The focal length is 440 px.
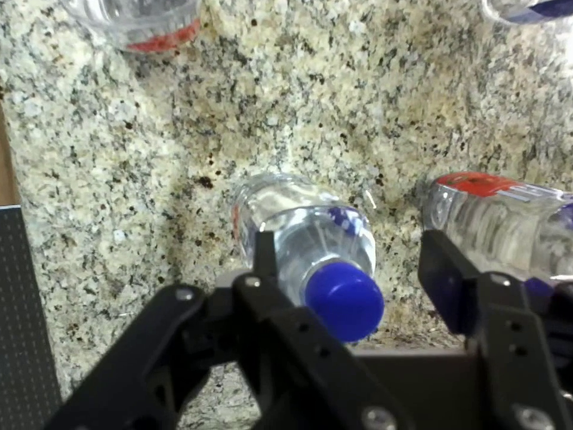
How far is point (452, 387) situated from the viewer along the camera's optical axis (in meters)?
0.087

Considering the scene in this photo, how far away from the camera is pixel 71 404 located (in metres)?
0.079

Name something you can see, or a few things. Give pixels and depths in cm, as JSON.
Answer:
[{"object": "bench", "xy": [116, 149], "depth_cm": 31.2}]

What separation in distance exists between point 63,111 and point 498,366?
1.006ft

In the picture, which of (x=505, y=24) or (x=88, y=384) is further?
(x=505, y=24)

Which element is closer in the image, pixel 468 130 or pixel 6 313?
pixel 468 130

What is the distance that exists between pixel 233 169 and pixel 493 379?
27.3cm

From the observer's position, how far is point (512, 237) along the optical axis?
0.877ft

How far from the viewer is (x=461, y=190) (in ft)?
1.058

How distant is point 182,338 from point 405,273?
31.1cm

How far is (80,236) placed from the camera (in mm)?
321

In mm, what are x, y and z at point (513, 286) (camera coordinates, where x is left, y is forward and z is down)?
(-63, 123, 20)

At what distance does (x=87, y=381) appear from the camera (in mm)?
84

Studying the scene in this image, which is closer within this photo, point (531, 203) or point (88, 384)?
point (88, 384)

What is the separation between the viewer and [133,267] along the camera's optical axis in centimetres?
33.4

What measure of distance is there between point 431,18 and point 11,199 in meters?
1.111

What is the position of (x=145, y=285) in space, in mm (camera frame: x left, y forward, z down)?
(111, 340, 55)

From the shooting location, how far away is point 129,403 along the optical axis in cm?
7.9
